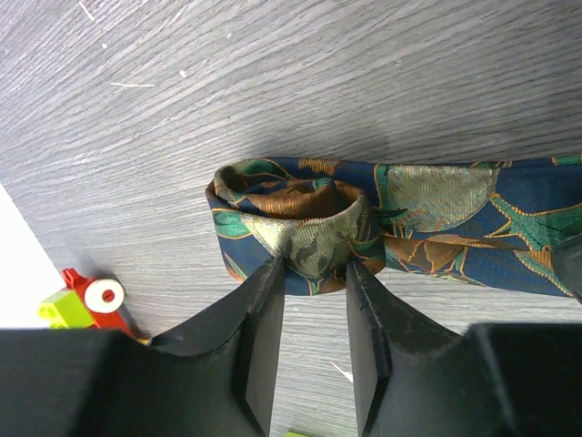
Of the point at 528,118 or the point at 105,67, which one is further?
the point at 105,67

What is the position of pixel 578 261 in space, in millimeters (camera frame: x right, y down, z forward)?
(76, 11, 98)

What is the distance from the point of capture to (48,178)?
323 mm

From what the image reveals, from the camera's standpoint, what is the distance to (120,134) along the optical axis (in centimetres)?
24.3

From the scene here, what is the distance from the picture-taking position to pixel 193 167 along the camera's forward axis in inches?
8.64

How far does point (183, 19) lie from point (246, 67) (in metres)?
0.038

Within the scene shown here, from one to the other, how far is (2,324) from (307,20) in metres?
0.471

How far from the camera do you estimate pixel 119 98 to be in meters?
0.227

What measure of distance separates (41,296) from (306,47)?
0.460m

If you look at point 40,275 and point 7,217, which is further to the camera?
point 40,275

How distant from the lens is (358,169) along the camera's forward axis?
0.152 metres

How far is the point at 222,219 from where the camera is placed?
0.502 ft

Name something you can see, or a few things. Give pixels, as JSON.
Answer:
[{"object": "tie", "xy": [444, 214]}]

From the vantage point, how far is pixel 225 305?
0.323 feet

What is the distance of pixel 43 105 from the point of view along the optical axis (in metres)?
0.276

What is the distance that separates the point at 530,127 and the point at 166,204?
202 millimetres

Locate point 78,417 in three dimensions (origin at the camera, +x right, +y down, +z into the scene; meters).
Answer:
(-0.017, 0.016, 0.033)

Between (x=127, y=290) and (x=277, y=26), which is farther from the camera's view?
(x=127, y=290)
